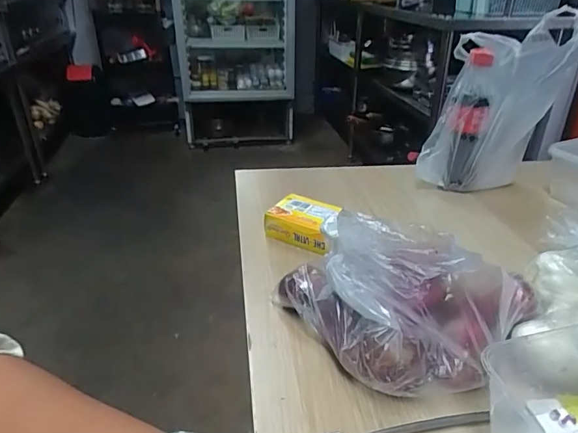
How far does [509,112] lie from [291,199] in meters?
0.31

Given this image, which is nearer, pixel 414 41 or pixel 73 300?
pixel 73 300

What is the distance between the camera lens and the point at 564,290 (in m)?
0.37

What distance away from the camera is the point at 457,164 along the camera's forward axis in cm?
61.8

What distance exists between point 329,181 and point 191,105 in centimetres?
225.4

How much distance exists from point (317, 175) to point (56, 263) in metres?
1.39

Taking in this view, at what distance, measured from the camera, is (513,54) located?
0.54 meters

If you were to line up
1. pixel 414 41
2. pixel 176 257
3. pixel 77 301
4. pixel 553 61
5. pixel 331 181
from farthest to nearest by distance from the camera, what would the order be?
pixel 414 41, pixel 176 257, pixel 77 301, pixel 331 181, pixel 553 61

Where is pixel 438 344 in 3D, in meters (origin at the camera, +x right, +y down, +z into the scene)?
(0.108, 0.093, 0.313)

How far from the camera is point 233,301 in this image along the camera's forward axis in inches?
58.49

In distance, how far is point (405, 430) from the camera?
294mm

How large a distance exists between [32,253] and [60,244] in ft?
0.61

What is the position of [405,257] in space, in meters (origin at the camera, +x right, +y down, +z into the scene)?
(0.086, 0.031, 0.322)

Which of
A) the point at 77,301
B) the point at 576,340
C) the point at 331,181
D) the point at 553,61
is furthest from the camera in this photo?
the point at 77,301

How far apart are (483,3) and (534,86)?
1.16 m

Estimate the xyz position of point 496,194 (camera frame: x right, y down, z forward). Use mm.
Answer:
(304, -33, 639)

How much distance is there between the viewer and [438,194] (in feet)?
2.15

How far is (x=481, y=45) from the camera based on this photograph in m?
0.57

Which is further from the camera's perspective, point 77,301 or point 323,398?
point 77,301

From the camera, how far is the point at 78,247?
1.99 metres

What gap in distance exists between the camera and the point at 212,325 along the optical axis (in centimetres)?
147.0

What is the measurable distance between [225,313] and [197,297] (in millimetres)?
150
